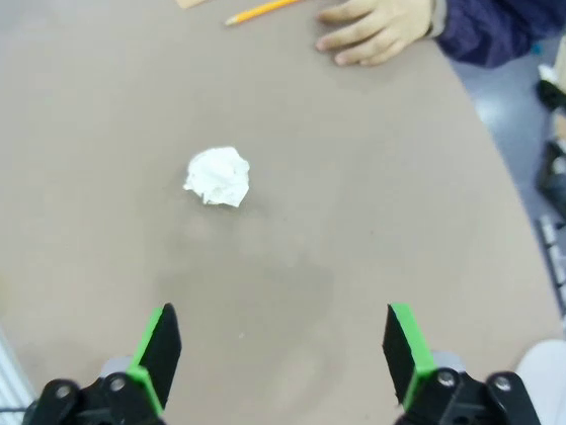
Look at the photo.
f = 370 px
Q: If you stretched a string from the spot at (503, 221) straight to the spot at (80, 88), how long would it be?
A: Between the spot at (503, 221) and the spot at (80, 88), the distance is 498 mm.
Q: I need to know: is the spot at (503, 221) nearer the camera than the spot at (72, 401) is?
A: no
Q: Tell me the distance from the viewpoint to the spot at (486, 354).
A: Measured from the camera, the spot at (486, 354) is 370 mm away.
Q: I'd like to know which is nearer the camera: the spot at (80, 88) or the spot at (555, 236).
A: The nearer to the camera, of the spot at (80, 88) and the spot at (555, 236), is the spot at (80, 88).
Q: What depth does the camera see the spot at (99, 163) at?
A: The camera is separated from the spot at (99, 163) by 320 mm.
